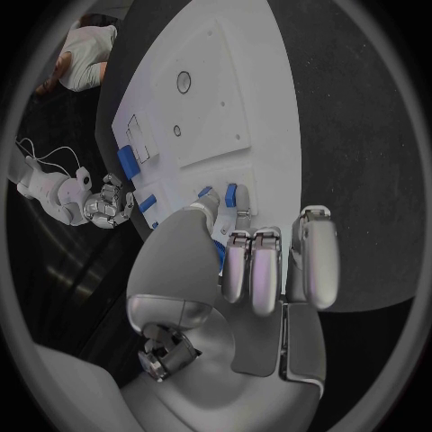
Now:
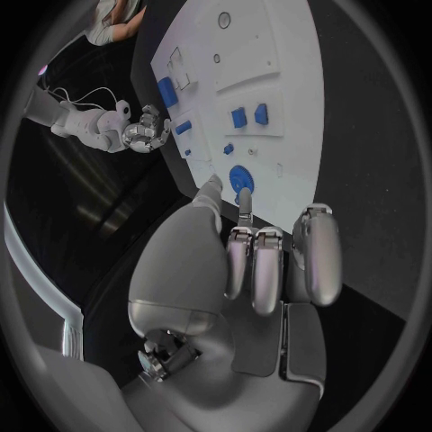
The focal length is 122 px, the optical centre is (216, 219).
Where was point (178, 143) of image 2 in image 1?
[145, 215]
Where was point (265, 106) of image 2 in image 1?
[236, 186]
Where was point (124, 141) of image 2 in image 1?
[86, 215]
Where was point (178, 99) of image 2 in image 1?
[140, 170]
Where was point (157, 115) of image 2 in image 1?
[119, 186]
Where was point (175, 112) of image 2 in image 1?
[139, 182]
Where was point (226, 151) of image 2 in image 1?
hidden
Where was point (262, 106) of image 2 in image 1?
[232, 186]
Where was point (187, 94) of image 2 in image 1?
[149, 167]
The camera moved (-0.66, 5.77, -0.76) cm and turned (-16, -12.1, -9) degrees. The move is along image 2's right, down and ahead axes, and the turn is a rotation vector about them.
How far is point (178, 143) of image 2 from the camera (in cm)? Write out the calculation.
Same point in image 1: (145, 215)
Lens distortion: too large to triangulate
Depth ≈ 33.5 cm
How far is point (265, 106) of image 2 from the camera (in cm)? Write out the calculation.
Same point in image 1: (236, 186)
Lens distortion: too large to triangulate
Depth ≈ 12.7 cm
